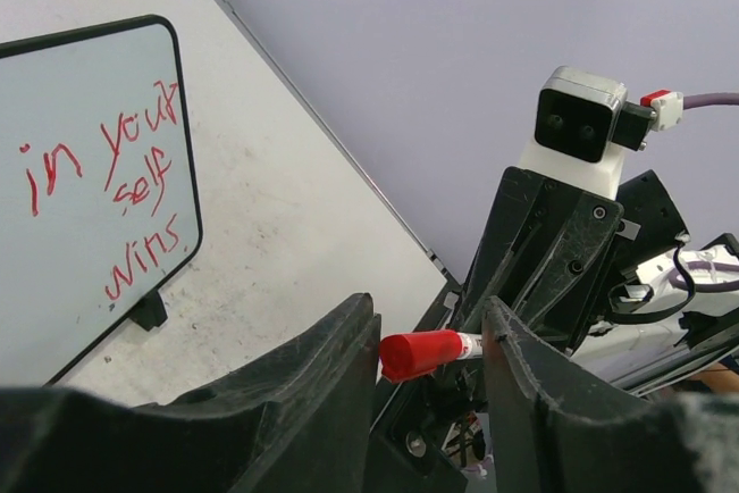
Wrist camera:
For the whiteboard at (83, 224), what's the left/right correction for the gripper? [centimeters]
23.6 to the left

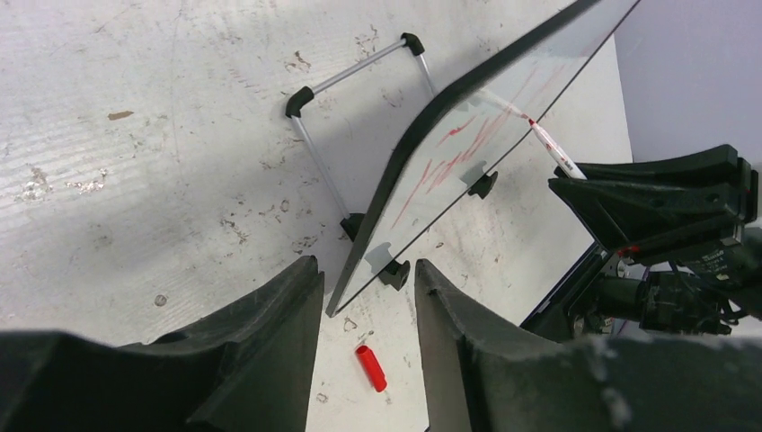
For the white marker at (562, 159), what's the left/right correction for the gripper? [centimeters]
15.6 to the right

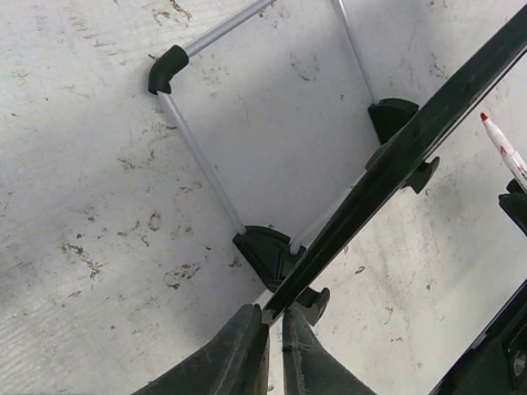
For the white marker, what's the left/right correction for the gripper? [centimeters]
15.1 to the right

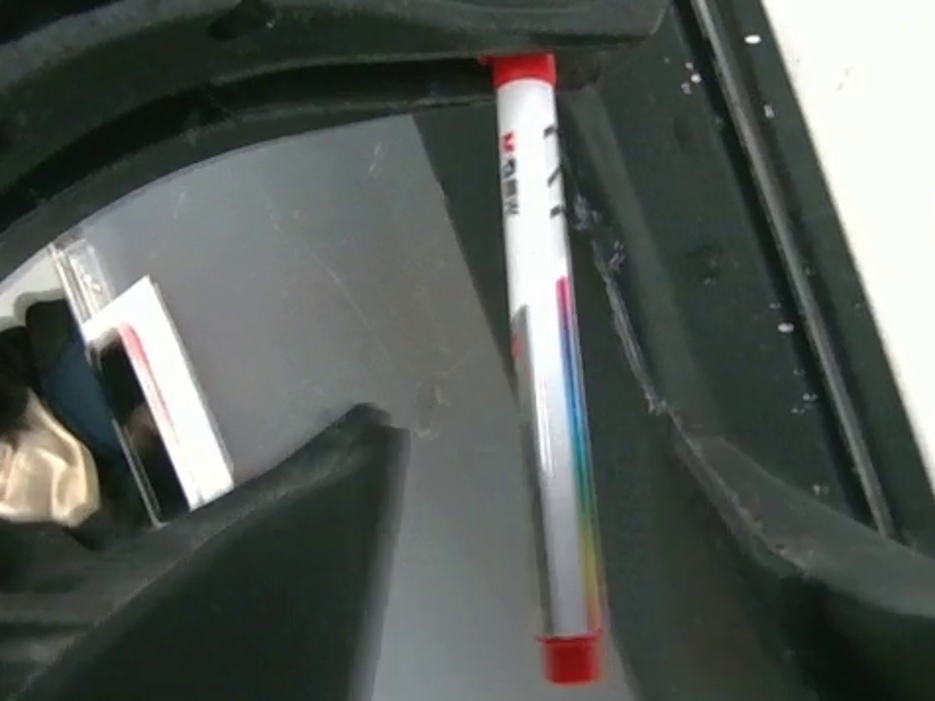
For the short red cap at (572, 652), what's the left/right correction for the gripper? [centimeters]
0.9 to the right

